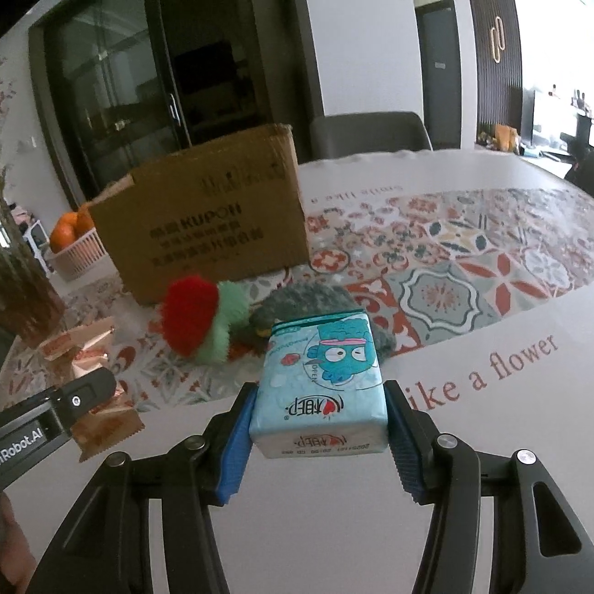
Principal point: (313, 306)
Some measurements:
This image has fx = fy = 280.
[request] Provide the 3D position vector of the fuzzy grey plush toy in the camera's frame, axes x forward, y left, z up, in centimetres.
[reply] (24.2, 1.8, 1.3)
[request] Along the camera axes (x forward, y left, z up), how far is the small light-blue tissue pack from the camera in each direction? Give signed values in centimetres.
[reply] (10.0, -0.1, -3.1)
